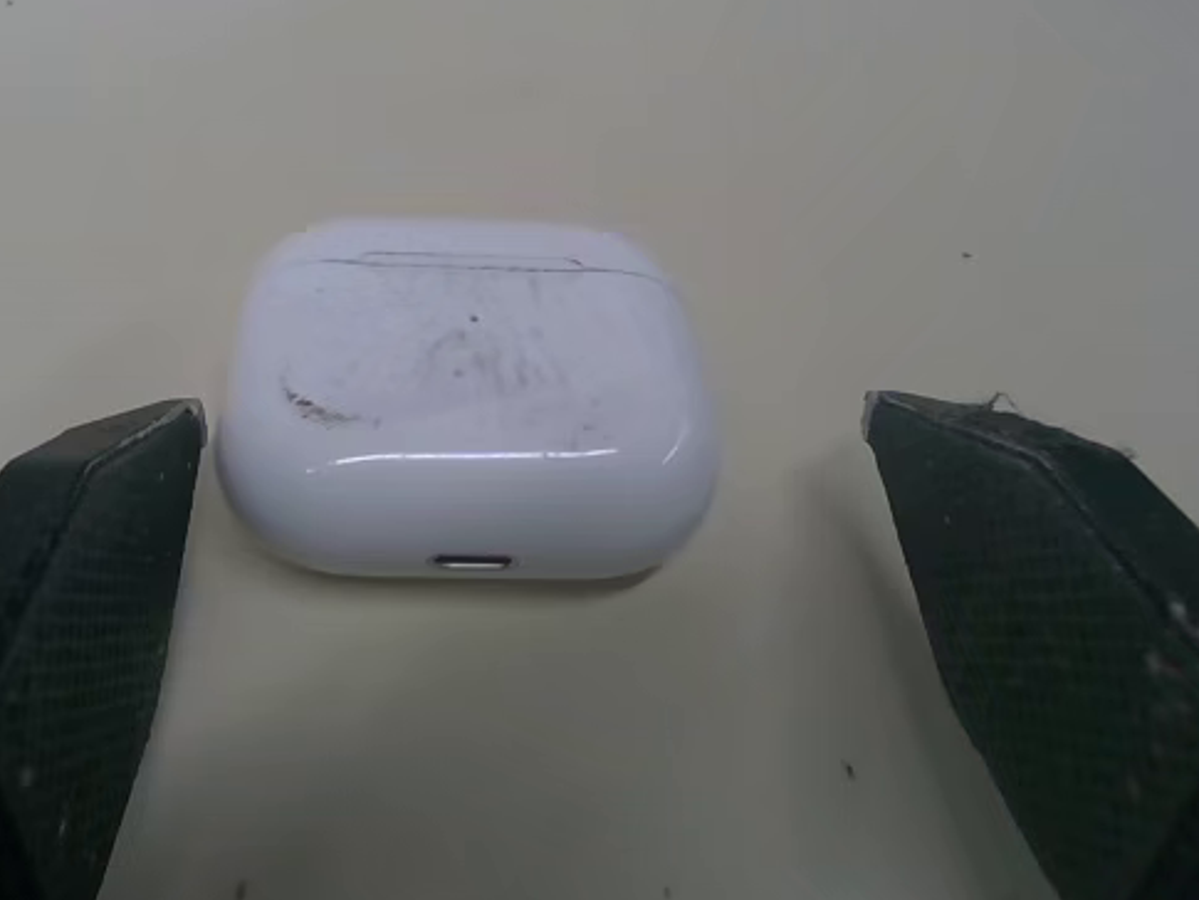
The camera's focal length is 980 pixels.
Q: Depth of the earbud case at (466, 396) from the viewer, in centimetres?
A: 9.5cm
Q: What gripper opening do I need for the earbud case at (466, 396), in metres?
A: 0.048m
